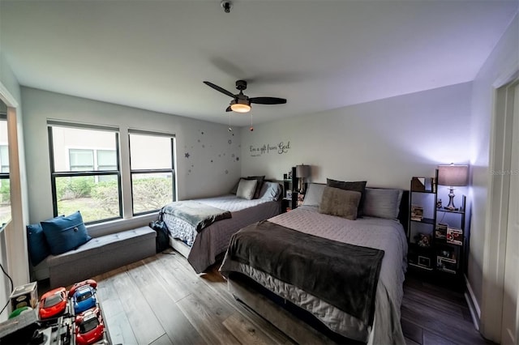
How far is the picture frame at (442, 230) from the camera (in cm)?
223.2
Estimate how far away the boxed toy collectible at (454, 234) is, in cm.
211.9
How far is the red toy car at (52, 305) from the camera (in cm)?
121.7
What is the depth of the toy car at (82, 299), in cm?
132.8
